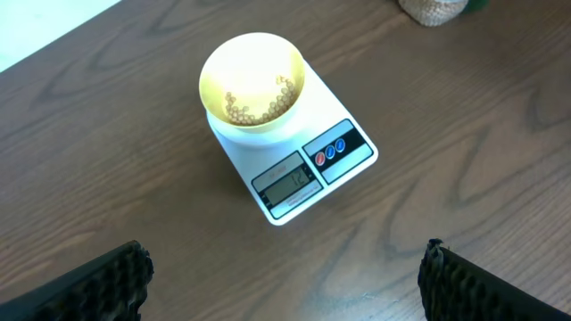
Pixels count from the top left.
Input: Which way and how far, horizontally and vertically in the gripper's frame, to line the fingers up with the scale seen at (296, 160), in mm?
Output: Go 11 mm to the right and 79 mm down.
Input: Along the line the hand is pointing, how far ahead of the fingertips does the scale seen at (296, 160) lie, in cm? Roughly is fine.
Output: Estimated 24 cm.
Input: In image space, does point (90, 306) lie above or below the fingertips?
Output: In the picture, point (90, 306) is below the fingertips.
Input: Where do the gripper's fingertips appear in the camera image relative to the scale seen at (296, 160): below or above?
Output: In the camera image, the gripper's fingertips are below the scale seen at (296, 160).
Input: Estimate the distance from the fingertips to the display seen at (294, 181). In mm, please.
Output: The display seen at (294, 181) is 244 mm away.
